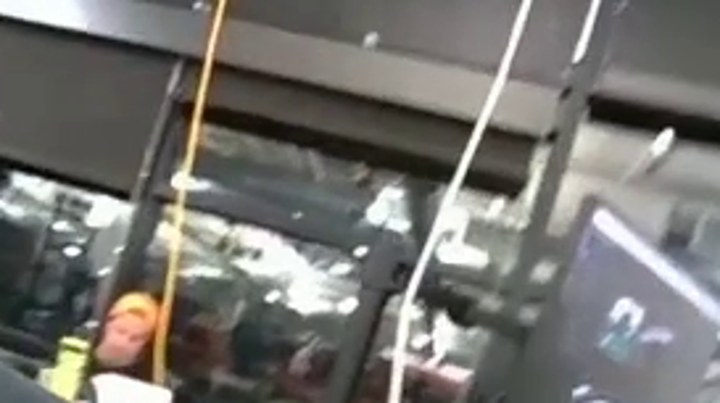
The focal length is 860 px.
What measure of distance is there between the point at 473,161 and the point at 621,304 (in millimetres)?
2136

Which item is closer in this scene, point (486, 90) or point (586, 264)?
point (586, 264)

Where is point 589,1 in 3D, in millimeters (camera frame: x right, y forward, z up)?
(779, 3356, 695)

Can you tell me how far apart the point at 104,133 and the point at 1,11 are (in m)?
0.74

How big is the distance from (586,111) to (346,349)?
89.37 inches

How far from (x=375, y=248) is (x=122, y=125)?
8.069ft

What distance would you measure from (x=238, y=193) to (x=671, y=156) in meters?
1.60

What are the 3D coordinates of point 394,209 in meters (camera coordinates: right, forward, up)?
(0.116, 3.455, -0.037)

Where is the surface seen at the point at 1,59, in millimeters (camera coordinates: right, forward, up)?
(-1558, 3585, 634)

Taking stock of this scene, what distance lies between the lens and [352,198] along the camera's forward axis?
3480mm

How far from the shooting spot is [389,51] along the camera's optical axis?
11.079 feet

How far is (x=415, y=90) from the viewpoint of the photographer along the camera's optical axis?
3.32m

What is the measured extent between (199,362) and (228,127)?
979 millimetres

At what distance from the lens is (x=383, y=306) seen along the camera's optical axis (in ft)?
4.04

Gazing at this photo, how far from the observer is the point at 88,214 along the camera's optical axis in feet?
11.49

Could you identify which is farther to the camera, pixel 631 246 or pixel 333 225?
pixel 333 225

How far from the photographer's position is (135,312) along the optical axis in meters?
2.97

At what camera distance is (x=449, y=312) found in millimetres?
1321

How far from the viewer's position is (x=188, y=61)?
11.430 ft

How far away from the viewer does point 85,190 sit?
3.52 metres
